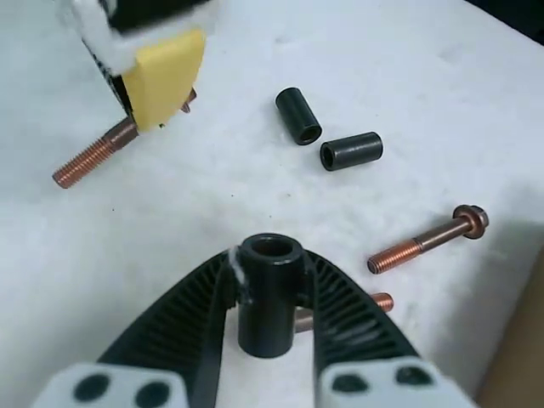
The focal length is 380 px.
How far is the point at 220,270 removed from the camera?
0.118 m

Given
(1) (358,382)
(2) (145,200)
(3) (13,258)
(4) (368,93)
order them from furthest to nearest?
(4) (368,93), (2) (145,200), (3) (13,258), (1) (358,382)

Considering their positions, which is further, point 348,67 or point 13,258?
point 348,67

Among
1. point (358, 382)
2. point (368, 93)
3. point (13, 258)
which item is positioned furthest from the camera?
point (368, 93)

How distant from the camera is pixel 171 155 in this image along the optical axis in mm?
216

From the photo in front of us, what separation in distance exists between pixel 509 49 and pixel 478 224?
249 mm

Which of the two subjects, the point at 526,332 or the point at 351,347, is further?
the point at 526,332

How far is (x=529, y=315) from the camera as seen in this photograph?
0.613 ft

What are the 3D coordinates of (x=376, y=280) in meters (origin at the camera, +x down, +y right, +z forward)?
(0.039, 0.051, 0.200)

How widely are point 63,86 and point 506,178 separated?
11.48 inches

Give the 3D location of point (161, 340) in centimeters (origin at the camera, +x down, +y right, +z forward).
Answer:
(3.2, -2.7, 9.0)

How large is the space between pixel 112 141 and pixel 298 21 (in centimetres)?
20.9

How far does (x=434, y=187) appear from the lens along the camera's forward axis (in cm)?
24.6

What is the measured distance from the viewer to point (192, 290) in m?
0.109

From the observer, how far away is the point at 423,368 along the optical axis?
79 millimetres

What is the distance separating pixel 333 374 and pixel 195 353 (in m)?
0.031

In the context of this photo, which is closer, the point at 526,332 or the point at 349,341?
the point at 349,341

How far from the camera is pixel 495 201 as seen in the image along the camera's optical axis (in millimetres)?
251

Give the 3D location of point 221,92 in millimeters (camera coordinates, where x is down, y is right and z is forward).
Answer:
(-73, -38, 250)

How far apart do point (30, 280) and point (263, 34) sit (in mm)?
230

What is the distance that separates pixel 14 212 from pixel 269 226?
123mm

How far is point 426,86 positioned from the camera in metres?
0.307

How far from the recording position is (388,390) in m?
0.073
